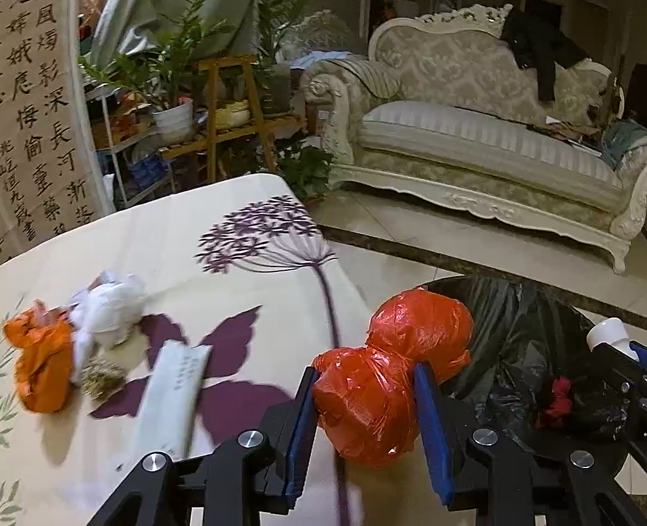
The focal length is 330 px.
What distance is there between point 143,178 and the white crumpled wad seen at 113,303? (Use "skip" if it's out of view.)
roughly 131.6 cm
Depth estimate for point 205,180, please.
roughly 128.3 cm
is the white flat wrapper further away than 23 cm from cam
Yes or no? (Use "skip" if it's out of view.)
no
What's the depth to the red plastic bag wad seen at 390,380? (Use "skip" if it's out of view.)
roughly 10.5 cm
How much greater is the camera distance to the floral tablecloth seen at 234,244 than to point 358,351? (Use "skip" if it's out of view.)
roughly 16.1 cm
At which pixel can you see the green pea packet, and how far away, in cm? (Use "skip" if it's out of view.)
skip
